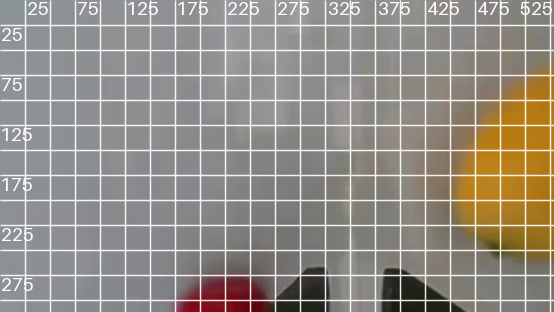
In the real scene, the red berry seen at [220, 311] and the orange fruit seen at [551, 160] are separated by 13 centimetres, point to point.
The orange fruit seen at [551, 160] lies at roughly 16 centimetres from the camera.
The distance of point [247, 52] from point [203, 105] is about 3 centimetres.
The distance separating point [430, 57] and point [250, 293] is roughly 12 centimetres.
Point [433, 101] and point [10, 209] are 18 centimetres apart.
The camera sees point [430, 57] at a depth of 21 centimetres.
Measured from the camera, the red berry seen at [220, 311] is 19 centimetres away.
